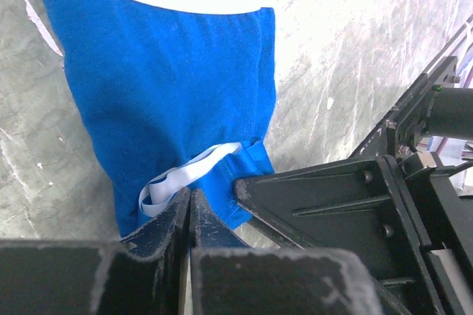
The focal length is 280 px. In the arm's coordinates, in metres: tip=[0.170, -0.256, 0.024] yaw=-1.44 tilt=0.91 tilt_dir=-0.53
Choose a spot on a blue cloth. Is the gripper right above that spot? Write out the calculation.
Blue cloth: pixel (171, 69)
Spot straight below the gripper: (174, 185)
Offset right in the image ~ -0.010 m
Offset up in the image ~ 0.062 m
Image right, in the arm's axes = (cos(yaw), sin(yaw)) = (cos(-1.44), sin(-1.44)) = (0.130, -0.991)
Image up, in the arm's axes = (-sin(yaw), cos(yaw)) = (0.991, 0.130)
Move = offset right * image right + offset up * image up = -0.010 * (0.130, -0.991) + 0.062 * (0.991, 0.130) = (0.060, 0.018) m
Goal = tip + move = (0.170, -0.256) + (0.060, 0.018) = (0.230, -0.238) m
Distance to move = sqrt(0.060**2 + 0.018**2) = 0.063 m
Lined up (within 0.02 m)? 0.063 >= 0.02, so no
